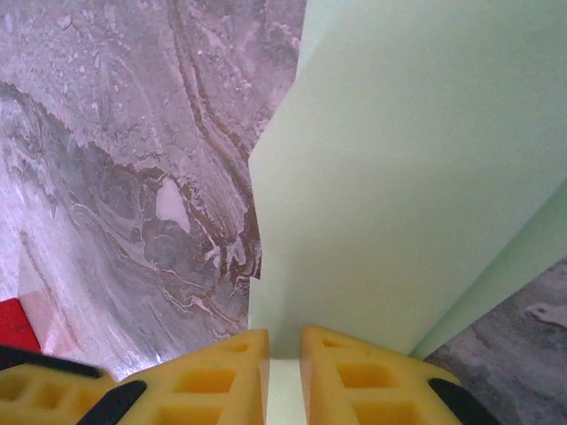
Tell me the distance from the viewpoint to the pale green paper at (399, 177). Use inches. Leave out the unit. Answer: 2.7
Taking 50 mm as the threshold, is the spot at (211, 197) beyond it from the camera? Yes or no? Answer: yes
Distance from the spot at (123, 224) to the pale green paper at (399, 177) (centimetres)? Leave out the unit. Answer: 12.8
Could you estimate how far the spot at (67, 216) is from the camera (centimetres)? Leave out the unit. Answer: 19.8
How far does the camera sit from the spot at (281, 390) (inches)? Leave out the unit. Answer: 4.0
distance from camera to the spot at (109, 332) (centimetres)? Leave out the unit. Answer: 18.9
